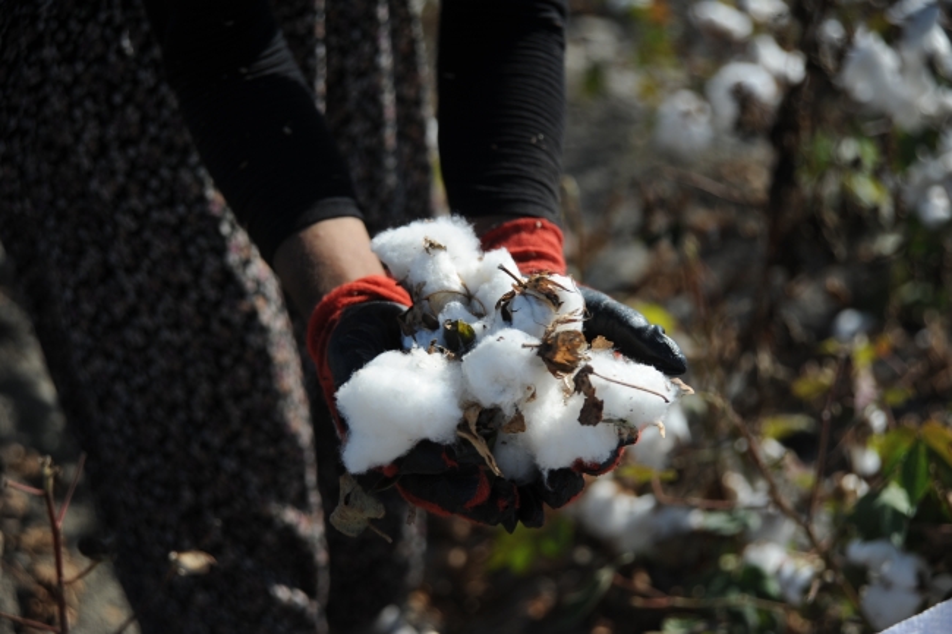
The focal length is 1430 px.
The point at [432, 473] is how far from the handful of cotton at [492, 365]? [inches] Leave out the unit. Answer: 2.8
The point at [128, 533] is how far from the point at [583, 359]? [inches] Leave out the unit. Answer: 19.9
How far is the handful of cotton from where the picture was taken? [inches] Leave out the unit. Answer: 31.9
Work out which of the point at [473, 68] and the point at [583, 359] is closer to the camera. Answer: point at [583, 359]
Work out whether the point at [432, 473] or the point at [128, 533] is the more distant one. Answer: point at [128, 533]
